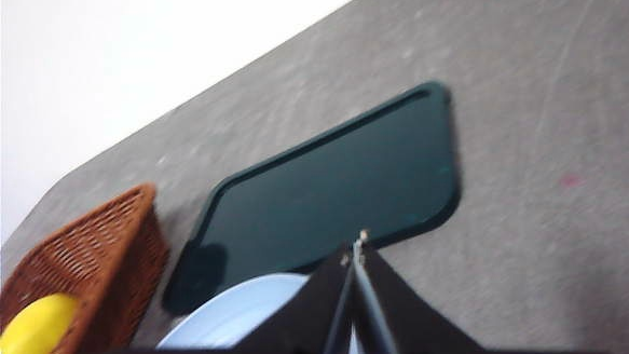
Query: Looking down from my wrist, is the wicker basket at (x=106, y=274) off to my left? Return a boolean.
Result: true
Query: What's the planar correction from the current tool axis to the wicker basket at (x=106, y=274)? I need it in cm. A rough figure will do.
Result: left: 19 cm, down: 14 cm
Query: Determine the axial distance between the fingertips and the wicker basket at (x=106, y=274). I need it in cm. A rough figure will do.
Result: 21 cm
